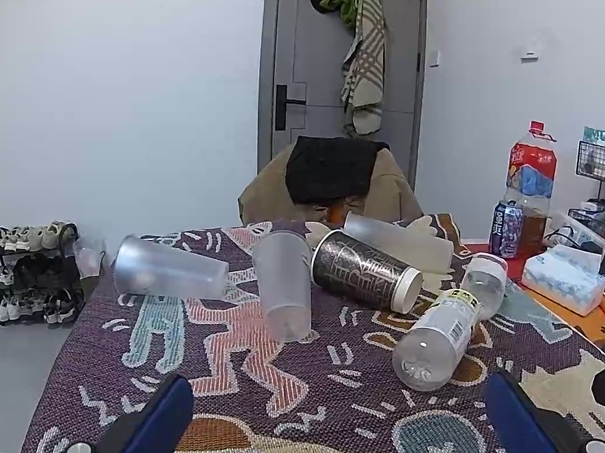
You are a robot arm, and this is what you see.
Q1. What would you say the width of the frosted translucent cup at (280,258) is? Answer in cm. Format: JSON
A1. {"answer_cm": 6.2}

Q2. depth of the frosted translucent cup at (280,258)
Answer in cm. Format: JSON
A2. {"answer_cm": 46.5}

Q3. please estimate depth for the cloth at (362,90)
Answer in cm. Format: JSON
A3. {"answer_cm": 162.6}

